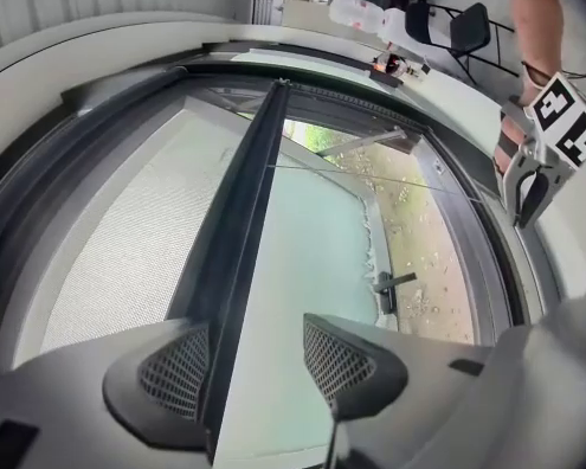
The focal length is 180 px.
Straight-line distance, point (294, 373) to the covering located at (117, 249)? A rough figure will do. 15 inches
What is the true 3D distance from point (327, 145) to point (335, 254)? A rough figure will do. 14 inches
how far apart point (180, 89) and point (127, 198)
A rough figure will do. 14 inches
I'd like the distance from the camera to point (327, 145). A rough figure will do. 23 inches
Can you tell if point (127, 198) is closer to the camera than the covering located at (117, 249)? no
